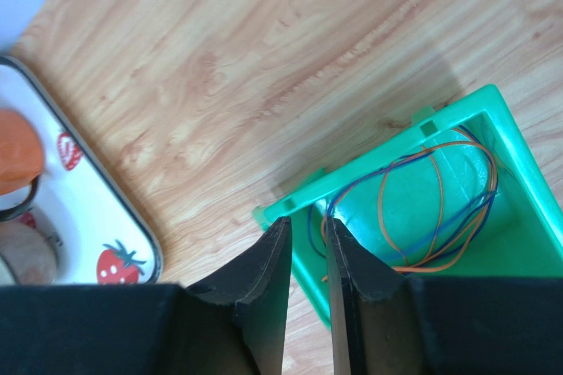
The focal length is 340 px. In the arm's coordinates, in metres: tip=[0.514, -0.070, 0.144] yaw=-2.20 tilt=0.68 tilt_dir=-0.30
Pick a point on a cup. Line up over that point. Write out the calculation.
Cup: pixel (7, 152)
Going straight down, the gripper lands at: (328, 196)
Error right in the picture ≈ -0.309 m
Error up in the picture ≈ 0.012 m
Picture right, in the arm's axes = (cos(yaw), sin(yaw)) = (cos(-2.20), sin(-2.20)) = (-0.589, -0.808)
Picture up, in the arm's axes = (-sin(yaw), cos(yaw)) = (0.808, -0.589)
Move = error right × picture right + error up × picture up = -0.309 × (-0.589, -0.808) + 0.012 × (0.808, -0.589) = (0.192, 0.243) m
Goal = tip + move = (0.514, -0.070) + (0.192, 0.243) = (0.706, 0.173) m
Distance to move = √(0.192² + 0.243²) = 0.310 m
Lined up before the move (within 0.02 m)? 0.310 ≥ 0.02, so no
